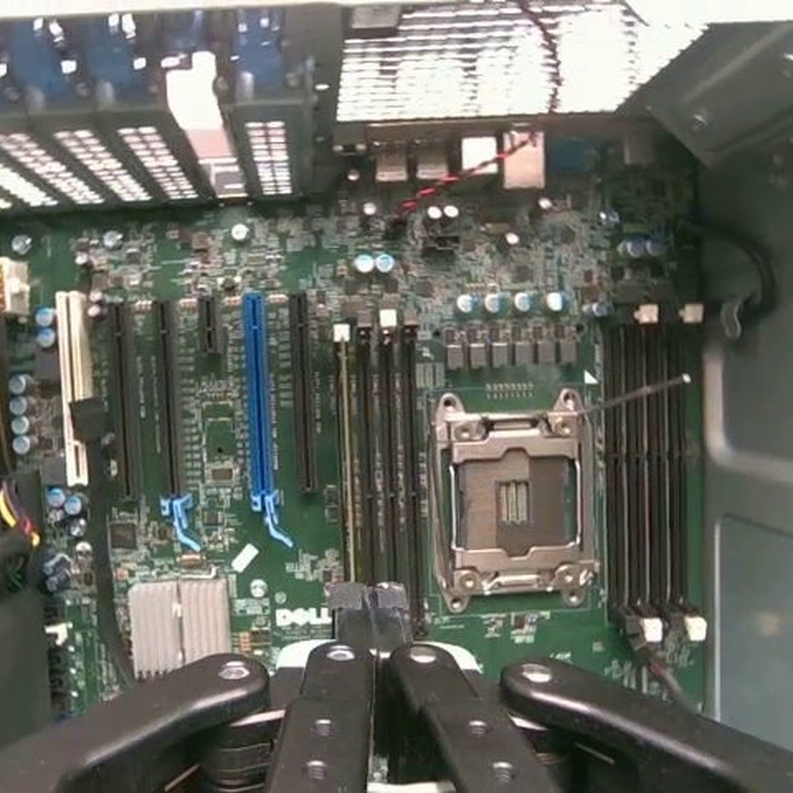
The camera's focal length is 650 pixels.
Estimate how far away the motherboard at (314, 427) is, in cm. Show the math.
Actual span ~ 32.5 cm
Opposite edges: (15, 434), (699, 418)
Span in the image = sqrt((699 - 15)**2 + (434 - 418)**2) = 684 px
Distance = focal length * actual span / span in the image = 650 * 32.5 / 684 = 30.9 cm
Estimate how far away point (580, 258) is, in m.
0.308
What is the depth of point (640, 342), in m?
0.307
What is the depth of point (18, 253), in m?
0.303
